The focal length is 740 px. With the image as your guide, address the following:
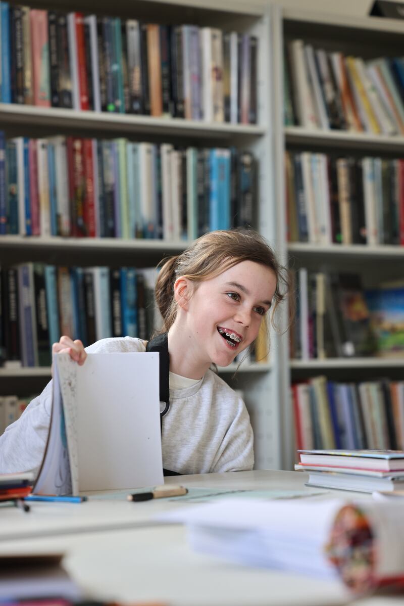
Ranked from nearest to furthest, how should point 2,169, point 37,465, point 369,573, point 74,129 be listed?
1. point 369,573
2. point 37,465
3. point 2,169
4. point 74,129

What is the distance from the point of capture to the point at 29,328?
2.12 meters

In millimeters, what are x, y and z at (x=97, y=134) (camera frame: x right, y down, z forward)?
(-356, -574, 2512)

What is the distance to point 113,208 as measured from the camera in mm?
2219

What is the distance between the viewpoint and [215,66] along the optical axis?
2.35 meters

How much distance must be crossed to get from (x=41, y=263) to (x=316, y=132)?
39.7 inches

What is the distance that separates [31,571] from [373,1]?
2636 millimetres

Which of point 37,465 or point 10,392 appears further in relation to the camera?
point 10,392

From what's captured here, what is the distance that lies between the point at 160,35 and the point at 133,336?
3.08 ft

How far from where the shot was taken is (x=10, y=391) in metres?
2.37

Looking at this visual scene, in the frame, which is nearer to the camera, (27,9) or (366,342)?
(27,9)

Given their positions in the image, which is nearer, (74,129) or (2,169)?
(2,169)

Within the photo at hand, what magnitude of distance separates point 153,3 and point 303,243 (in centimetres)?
92

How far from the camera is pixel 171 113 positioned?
7.58ft

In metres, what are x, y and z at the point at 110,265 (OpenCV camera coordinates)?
(-0.31, -0.13, 2.50)

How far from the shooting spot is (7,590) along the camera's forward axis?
597 millimetres

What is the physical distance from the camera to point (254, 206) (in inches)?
95.4

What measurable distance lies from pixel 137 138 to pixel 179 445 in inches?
52.0

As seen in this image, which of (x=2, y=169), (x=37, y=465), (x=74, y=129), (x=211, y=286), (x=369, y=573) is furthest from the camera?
(x=74, y=129)

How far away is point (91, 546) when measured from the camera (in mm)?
757

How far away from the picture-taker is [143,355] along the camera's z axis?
126 cm

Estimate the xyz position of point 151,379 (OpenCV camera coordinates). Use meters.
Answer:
(-0.09, 0.13, 1.26)

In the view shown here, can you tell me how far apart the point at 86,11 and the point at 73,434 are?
179 centimetres
